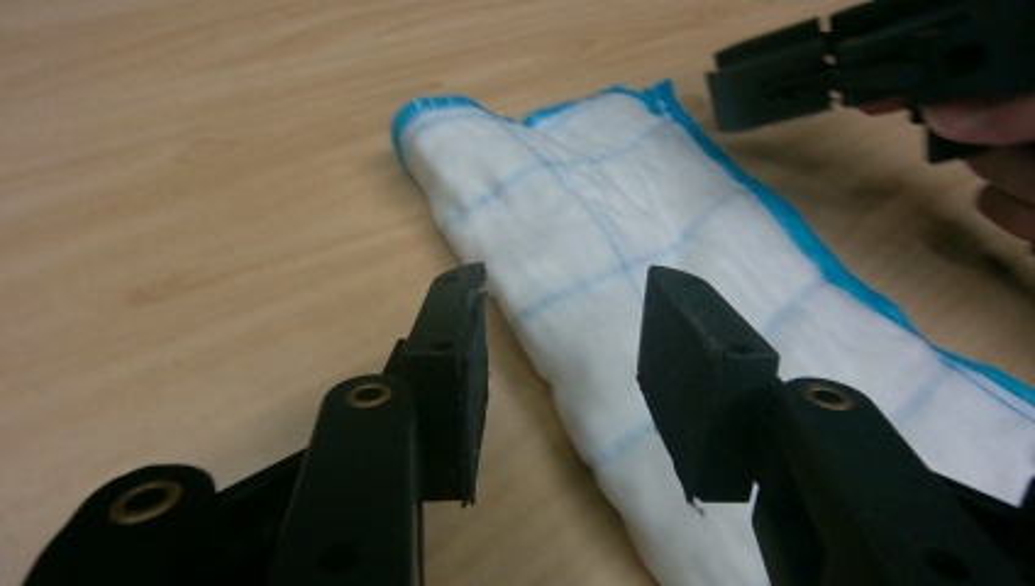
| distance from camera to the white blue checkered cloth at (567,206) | 179 millimeters |
